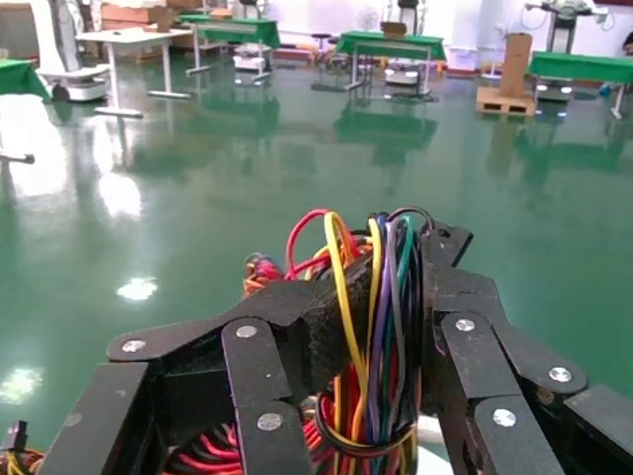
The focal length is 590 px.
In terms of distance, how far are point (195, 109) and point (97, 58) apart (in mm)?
1881

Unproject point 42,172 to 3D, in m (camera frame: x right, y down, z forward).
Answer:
(-1.857, -0.443, 4.150)

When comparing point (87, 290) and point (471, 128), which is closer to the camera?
point (87, 290)

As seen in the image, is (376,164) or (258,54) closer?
(376,164)

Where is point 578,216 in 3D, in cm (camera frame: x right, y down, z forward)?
(171.0, -13.5, 367.5)

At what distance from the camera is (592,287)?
9.396 ft

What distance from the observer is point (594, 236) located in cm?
342.1

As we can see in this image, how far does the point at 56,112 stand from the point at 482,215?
13.549 ft

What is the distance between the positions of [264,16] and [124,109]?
3615 mm

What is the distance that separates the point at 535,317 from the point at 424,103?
14.413 feet

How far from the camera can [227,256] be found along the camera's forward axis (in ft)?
10.10

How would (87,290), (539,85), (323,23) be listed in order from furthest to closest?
1. (323,23)
2. (539,85)
3. (87,290)

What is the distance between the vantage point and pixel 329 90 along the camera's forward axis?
23.657ft

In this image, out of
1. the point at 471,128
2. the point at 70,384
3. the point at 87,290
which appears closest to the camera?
the point at 70,384

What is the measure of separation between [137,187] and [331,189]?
50.48 inches

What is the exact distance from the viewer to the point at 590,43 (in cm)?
814.4

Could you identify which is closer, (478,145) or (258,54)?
(478,145)

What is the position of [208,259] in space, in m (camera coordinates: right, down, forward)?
(-0.544, 0.114, 3.056)

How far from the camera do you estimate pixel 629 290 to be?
2.85 metres

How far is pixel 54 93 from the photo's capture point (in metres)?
6.29

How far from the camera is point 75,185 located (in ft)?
13.00

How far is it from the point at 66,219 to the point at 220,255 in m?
1.01

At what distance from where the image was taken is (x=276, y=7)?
9406mm
